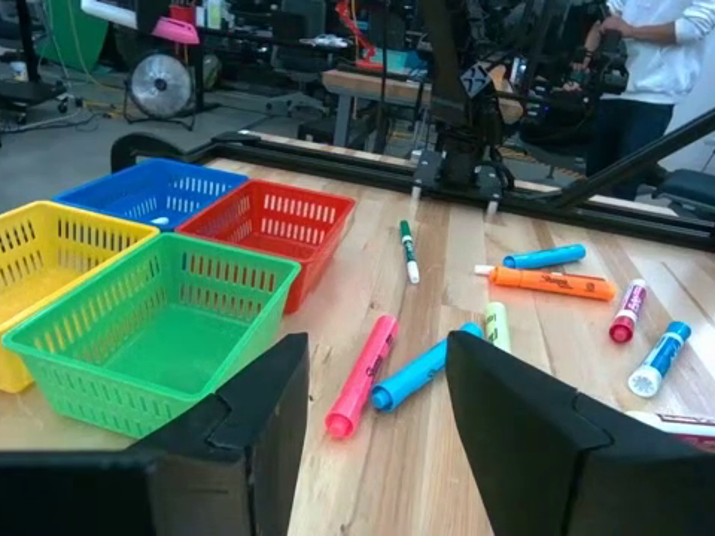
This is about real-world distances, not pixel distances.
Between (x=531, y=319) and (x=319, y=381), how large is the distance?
21.5 cm

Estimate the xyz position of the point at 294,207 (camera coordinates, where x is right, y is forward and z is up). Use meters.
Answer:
(-0.065, 0.490, 0.061)

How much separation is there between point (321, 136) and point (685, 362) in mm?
2332

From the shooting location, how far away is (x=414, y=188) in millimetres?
689

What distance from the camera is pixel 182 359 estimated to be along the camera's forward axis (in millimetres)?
320

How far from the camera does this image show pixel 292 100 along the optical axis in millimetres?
4908

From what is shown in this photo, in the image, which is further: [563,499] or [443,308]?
[443,308]

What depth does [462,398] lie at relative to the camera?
97mm

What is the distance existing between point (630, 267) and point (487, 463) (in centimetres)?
57.1

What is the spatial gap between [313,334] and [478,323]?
0.145 meters

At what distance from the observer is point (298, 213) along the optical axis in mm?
491

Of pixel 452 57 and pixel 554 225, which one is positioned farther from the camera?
pixel 554 225

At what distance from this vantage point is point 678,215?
0.725 meters

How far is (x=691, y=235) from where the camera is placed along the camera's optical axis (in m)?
0.657

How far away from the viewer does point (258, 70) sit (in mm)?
4953

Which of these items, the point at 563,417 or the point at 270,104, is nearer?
the point at 563,417

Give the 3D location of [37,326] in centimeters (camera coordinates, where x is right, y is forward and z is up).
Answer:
(-17.1, 24.9, -3.1)
